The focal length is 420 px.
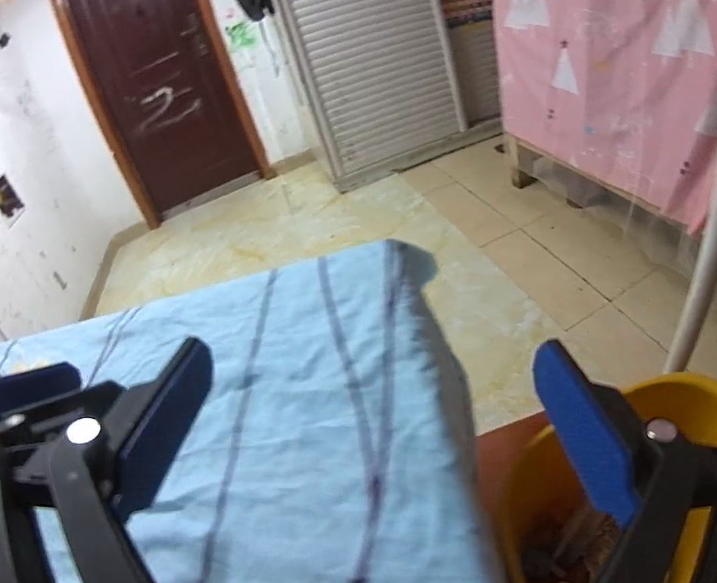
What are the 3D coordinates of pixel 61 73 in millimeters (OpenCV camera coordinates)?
(-1788, -1203, 1737)

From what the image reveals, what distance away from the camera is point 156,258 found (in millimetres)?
2150

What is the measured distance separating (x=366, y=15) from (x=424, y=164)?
830mm

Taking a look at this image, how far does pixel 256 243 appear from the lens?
6.410 feet

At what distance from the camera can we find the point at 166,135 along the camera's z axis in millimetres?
2229

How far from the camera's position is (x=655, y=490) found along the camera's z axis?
53mm

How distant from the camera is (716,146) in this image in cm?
68.9

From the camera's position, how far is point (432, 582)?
143 mm

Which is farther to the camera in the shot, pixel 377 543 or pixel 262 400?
pixel 262 400

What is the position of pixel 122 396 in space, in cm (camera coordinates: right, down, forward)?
(-5.4, 2.6, 8.3)

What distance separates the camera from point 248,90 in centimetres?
219.4

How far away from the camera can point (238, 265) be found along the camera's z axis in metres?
1.853

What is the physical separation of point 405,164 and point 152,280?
146.0 centimetres

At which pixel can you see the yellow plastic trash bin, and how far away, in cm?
(697, 403), 25.5 cm

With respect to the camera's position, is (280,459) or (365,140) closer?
(280,459)

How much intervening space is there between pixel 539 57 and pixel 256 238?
1498 millimetres

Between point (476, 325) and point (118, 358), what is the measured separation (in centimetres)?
106.7

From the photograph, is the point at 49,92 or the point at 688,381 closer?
the point at 688,381
